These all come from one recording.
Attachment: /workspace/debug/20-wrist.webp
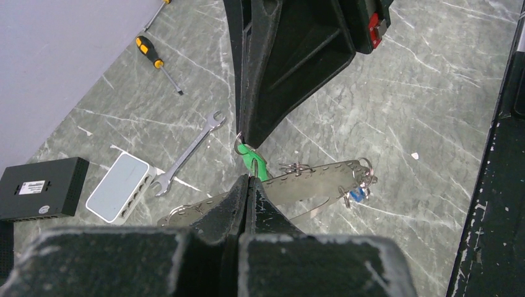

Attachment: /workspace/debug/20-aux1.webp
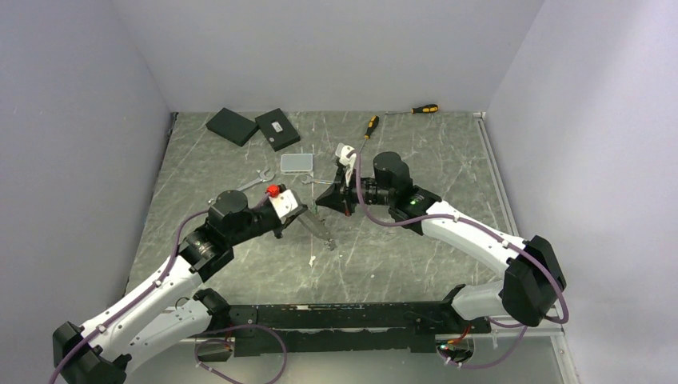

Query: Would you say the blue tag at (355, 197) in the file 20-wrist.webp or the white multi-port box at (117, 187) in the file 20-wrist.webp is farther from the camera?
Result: The white multi-port box.
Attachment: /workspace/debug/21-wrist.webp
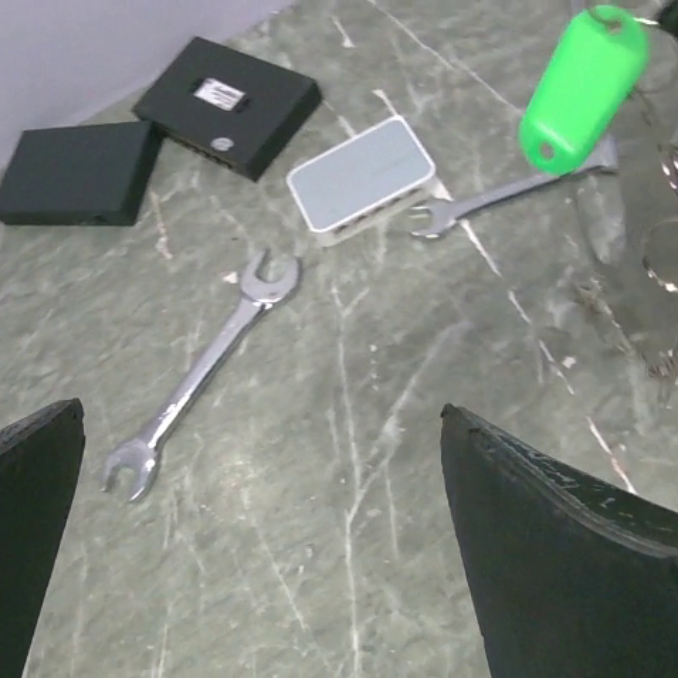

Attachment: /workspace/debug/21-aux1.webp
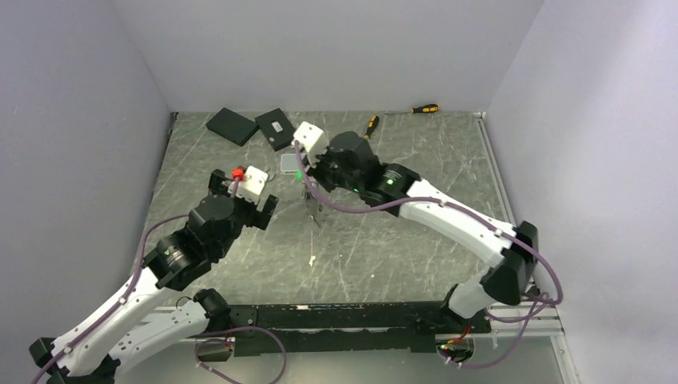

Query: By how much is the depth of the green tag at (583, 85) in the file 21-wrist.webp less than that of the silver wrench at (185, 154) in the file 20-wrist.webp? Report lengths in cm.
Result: 28.3 cm.
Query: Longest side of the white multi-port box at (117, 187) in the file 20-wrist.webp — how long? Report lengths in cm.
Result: 10.3 cm.
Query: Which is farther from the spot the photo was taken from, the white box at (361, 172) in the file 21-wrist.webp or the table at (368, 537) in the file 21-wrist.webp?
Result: The white box.
